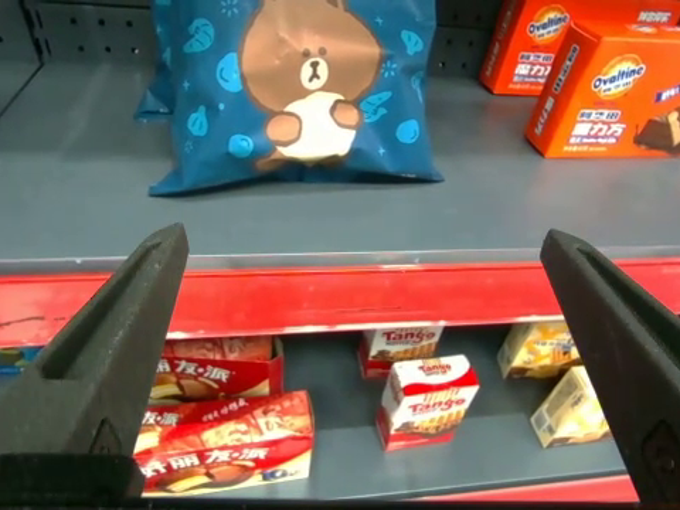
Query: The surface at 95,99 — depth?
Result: 40.3 cm
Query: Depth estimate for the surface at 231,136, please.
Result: 29.1 cm
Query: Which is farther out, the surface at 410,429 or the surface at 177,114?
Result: The surface at 410,429
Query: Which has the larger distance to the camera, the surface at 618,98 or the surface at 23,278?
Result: The surface at 618,98
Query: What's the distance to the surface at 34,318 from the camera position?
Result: 25.1 cm
